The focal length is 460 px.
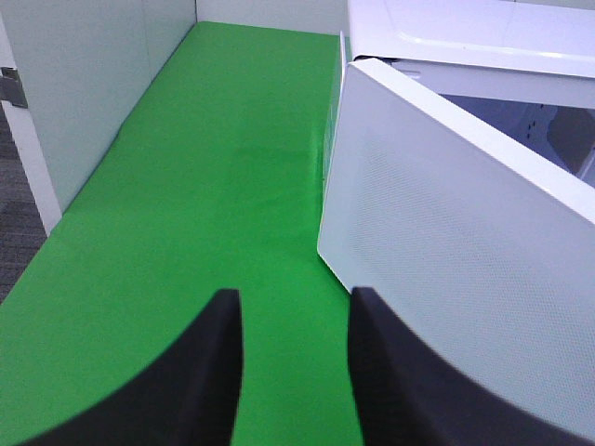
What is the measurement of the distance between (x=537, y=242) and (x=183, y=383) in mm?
276

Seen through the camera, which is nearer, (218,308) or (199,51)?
(218,308)

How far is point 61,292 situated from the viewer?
503 millimetres

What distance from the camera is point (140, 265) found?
1.770ft

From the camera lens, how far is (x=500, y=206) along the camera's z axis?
0.310 metres

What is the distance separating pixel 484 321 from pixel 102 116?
0.590 meters

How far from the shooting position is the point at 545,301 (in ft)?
0.975

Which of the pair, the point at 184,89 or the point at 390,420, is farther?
the point at 184,89

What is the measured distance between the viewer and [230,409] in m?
0.101

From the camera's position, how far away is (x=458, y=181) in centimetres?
33.6

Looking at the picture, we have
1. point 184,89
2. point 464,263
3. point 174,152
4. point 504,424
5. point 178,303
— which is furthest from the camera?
point 184,89

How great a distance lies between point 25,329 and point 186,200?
0.246 m

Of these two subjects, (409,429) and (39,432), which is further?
(39,432)

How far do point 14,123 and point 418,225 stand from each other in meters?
0.451

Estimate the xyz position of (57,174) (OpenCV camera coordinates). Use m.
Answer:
(-0.300, -0.036, 0.582)

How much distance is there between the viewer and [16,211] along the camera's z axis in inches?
61.57

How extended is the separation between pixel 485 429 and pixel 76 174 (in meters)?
0.659

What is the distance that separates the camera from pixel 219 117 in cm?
81.5

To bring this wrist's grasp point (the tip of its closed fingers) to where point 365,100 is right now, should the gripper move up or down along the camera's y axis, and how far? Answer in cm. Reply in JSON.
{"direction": "up", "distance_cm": 12.0}

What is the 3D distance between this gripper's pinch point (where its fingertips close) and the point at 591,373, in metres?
0.250

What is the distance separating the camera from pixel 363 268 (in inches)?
18.82

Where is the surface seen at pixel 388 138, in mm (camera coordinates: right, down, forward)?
(78, -54, 389)

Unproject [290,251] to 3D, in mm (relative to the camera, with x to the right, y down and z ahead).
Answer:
(-7, 61, 571)

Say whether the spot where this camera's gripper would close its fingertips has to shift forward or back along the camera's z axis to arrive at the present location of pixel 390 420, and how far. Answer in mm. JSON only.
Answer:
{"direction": "back", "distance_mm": 42}

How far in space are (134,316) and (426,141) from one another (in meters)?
0.343

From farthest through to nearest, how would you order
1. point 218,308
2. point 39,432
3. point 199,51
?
1. point 199,51
2. point 39,432
3. point 218,308

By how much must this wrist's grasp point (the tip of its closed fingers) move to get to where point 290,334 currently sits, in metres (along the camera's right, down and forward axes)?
(-0.005, 0.105, 0.358)
